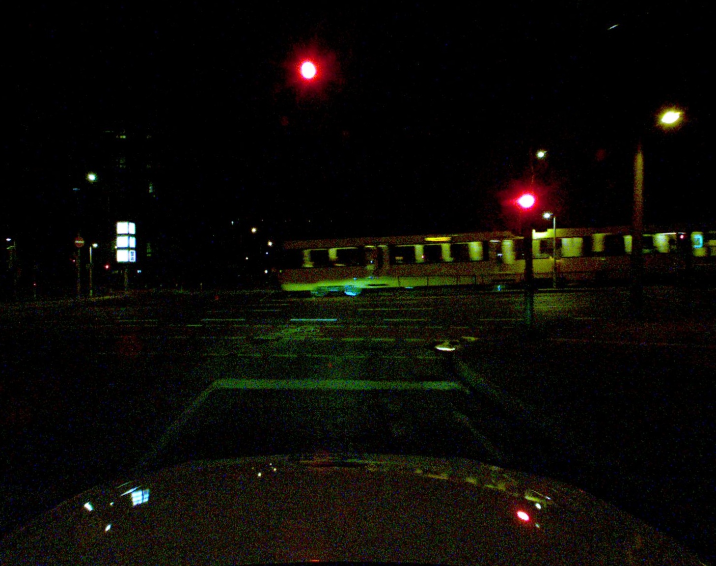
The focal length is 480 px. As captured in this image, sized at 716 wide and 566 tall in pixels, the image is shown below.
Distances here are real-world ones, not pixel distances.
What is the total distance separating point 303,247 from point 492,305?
41.2 feet

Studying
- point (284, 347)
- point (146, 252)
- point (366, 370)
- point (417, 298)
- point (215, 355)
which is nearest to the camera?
point (366, 370)

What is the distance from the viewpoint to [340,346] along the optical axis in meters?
10.1

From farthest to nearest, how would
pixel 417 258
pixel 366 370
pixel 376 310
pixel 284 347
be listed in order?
pixel 417 258 → pixel 376 310 → pixel 284 347 → pixel 366 370

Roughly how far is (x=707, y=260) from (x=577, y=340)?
76.3 ft

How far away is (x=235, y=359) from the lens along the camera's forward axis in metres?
8.48

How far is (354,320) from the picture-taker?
1536cm

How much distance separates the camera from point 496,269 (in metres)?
28.2

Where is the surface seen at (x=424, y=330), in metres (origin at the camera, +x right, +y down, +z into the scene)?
(1.72, 1.24, 12.78)

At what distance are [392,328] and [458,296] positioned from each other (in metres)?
12.0

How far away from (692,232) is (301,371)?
1129 inches

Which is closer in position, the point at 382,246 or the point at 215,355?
the point at 215,355

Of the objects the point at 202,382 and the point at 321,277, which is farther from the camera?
the point at 321,277

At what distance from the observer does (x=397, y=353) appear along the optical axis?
9229mm

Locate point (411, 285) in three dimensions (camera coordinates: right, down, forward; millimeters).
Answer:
(3087, 120, 28340)

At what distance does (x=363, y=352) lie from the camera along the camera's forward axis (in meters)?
9.28

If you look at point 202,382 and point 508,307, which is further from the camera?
point 508,307

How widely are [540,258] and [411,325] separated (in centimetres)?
1696

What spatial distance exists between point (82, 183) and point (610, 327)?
64301mm

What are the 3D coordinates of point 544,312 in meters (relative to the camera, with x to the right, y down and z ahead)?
(6.54, 1.00, 17.39)

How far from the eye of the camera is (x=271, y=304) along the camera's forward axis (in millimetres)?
22431

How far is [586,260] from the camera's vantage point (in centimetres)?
2811

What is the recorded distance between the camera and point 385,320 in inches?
610
